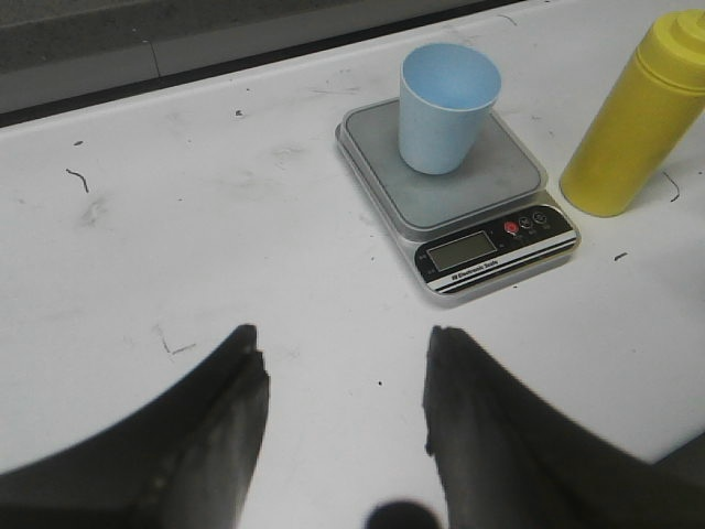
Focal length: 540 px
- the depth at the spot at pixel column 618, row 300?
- Looks like 44.0 cm.
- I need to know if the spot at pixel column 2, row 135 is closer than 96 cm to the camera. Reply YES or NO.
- YES
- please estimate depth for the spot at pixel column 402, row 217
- Approximately 42.6 cm.
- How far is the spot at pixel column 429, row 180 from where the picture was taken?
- I'd estimate 44.9 cm.
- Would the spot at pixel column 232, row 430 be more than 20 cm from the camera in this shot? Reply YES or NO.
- NO
